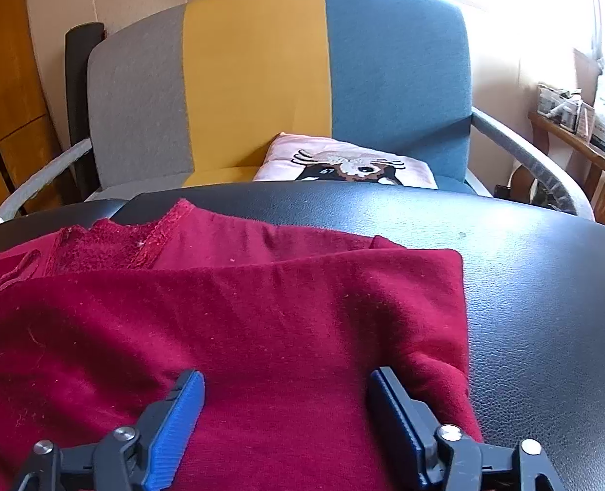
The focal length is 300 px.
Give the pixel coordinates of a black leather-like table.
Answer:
(554, 293)

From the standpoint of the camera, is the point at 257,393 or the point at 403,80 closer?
the point at 257,393

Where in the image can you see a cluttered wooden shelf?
(598,147)

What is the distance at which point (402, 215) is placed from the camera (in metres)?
0.233

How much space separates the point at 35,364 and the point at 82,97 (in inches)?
42.39

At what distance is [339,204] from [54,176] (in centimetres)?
84.2

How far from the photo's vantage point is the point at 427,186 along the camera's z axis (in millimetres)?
565

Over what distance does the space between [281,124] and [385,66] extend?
30.5 centimetres

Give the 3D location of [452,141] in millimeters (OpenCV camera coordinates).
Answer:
(387, -283, 684)

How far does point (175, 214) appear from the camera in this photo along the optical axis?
18.4 cm

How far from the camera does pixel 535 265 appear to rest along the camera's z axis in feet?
0.610

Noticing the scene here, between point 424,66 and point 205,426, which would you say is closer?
point 205,426

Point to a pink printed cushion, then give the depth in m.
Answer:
(350, 164), 0.608 m

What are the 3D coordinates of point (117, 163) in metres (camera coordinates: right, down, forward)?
(-0.572, -0.284, 0.796)

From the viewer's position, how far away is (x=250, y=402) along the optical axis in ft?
0.341

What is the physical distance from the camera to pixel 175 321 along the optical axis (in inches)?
4.85

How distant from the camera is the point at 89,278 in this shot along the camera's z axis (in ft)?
0.425

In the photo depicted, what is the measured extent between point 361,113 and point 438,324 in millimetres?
684

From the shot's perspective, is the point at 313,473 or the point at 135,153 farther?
the point at 135,153

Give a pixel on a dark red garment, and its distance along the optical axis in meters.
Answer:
[267,322], 0.124 meters

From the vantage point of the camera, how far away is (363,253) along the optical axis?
14.5 centimetres
